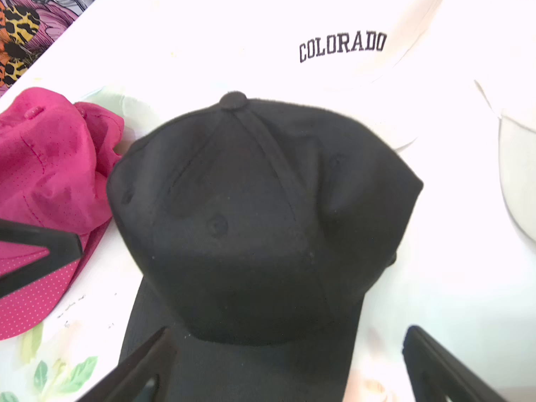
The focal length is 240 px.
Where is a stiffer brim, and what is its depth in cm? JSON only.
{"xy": [250, 374], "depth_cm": 15.8}
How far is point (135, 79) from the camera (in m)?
0.345
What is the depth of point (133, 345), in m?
0.178
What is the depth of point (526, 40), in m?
0.239
